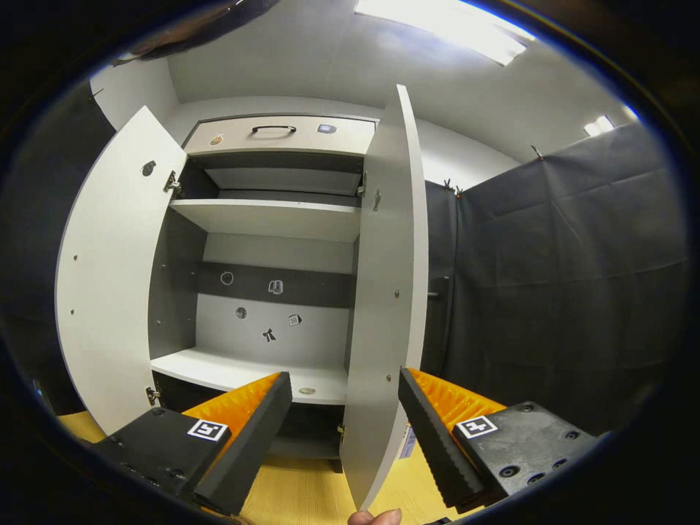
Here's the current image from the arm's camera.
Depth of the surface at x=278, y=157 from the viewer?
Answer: The surface at x=278, y=157 sits about 0.517 metres away.
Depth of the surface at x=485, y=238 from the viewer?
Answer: The surface at x=485, y=238 sits about 1.054 metres away.
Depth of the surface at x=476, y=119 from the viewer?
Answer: The surface at x=476, y=119 sits about 1.482 metres away.
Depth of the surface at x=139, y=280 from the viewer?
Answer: The surface at x=139, y=280 sits about 0.347 metres away.
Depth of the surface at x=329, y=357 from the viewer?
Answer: The surface at x=329, y=357 sits about 0.704 metres away.
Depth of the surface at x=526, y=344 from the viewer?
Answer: The surface at x=526, y=344 sits about 0.708 metres away.
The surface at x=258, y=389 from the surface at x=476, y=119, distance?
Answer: Around 2.370 metres, point to point.
